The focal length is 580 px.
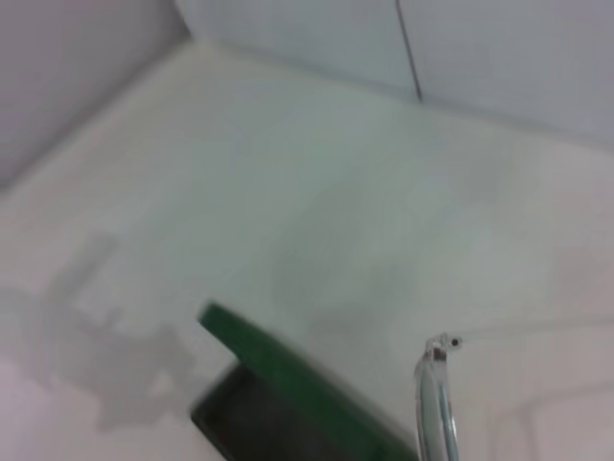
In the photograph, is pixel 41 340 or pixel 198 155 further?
pixel 198 155

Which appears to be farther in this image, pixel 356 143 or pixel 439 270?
pixel 356 143

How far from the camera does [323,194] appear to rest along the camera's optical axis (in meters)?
0.521

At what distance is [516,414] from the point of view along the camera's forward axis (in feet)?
1.155

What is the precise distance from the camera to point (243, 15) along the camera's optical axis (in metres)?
0.673

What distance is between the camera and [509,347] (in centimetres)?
37.8

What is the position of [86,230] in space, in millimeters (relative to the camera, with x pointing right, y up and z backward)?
(-237, 2, -612)

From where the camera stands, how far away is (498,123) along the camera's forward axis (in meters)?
0.503

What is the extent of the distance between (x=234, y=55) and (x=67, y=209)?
0.282 meters

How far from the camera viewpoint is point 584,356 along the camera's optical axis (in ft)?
1.189

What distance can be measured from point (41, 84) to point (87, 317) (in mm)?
341

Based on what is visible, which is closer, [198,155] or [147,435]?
[147,435]

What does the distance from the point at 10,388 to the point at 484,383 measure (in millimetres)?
392

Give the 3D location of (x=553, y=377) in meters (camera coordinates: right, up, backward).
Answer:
(0.147, -0.089, -0.359)

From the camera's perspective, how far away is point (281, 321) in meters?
0.448

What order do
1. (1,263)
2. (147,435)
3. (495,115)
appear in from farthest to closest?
1. (1,263)
2. (495,115)
3. (147,435)

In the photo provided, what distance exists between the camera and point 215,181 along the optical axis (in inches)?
23.27

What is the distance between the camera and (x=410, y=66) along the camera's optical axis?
1.766ft

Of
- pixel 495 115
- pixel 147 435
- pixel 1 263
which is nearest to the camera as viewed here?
pixel 147 435

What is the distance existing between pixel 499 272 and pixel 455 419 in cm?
11.1

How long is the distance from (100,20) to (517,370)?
64.3 cm

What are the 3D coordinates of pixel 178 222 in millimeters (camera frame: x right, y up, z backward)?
(-132, 10, -569)

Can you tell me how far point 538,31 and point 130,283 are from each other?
396 millimetres
